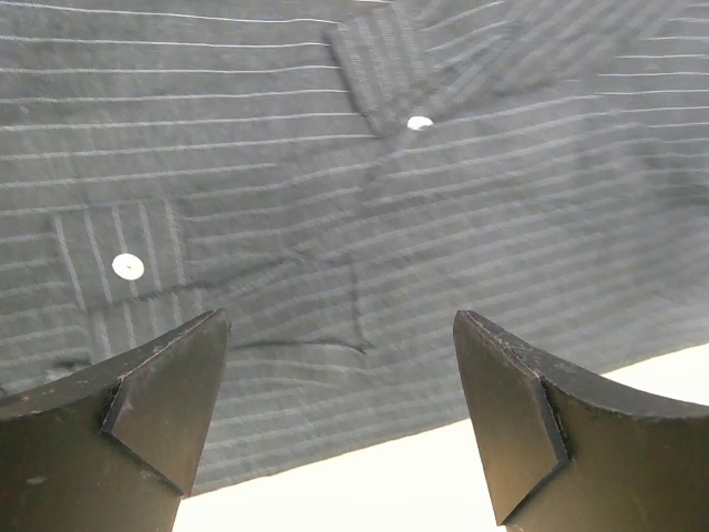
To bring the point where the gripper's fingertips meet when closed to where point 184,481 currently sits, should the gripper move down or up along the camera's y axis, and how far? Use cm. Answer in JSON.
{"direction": "down", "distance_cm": 3.9}

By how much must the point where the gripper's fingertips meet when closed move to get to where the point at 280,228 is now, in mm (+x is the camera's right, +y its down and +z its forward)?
(-35, -40, 84)

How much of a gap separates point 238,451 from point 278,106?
0.191 m

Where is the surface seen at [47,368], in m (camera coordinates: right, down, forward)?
(-0.152, 0.047, 0.210)

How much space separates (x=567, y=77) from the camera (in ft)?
0.882

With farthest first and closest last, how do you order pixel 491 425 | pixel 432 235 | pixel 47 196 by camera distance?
1. pixel 432 235
2. pixel 47 196
3. pixel 491 425

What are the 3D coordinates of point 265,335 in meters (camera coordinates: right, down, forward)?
(-0.051, 0.035, 0.241)

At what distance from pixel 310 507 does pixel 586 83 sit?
1.054 ft

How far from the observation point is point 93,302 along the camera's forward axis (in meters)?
0.211

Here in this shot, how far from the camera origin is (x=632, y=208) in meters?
0.304

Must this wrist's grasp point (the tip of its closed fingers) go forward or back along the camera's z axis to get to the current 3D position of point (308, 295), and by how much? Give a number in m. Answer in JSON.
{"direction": "forward", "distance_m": 0.096}

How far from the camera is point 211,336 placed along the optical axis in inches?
5.32

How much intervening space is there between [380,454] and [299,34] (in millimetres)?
249

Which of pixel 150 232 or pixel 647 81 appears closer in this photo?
pixel 150 232

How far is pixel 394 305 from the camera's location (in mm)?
262

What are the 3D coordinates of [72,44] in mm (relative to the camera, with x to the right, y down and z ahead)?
(-125, -100, 188)

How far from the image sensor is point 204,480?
0.245 meters

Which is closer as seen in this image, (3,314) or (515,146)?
(3,314)

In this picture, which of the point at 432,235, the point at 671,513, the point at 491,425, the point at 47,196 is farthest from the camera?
the point at 432,235

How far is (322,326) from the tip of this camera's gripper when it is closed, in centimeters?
10.4

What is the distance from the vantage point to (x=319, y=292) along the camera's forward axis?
24.7cm

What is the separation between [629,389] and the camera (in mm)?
81

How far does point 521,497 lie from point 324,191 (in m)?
0.179

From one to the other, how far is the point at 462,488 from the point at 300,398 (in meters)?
0.143

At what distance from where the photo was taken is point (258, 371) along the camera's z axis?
0.242 metres

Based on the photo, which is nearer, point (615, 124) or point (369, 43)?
point (369, 43)

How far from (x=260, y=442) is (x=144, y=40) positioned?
0.216 meters
